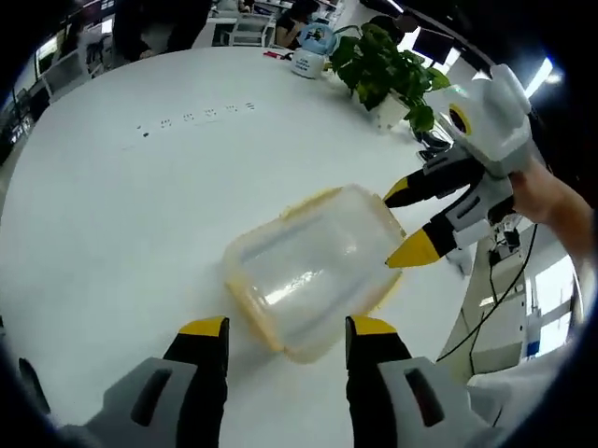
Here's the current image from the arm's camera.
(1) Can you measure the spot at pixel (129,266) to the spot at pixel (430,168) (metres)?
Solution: 0.338 meters
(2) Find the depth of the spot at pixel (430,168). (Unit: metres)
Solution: 0.167 meters
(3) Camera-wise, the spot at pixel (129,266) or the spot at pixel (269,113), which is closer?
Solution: the spot at pixel (129,266)
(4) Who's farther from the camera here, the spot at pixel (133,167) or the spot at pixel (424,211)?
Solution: the spot at pixel (424,211)
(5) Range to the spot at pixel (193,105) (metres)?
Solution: 0.293 meters
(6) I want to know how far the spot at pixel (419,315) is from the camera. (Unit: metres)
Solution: 0.244 meters
